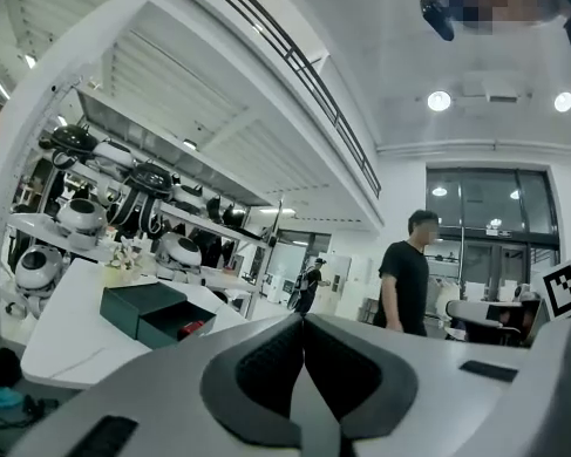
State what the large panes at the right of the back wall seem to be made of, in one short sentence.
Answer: They seem to be made of glass.
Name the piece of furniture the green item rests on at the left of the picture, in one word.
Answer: Table
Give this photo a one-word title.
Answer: Workshop
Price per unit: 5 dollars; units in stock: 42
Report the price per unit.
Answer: The price per unit is 5 dollars.
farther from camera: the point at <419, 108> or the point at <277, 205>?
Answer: the point at <419, 108>
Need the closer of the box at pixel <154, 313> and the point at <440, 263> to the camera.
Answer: the box at pixel <154, 313>
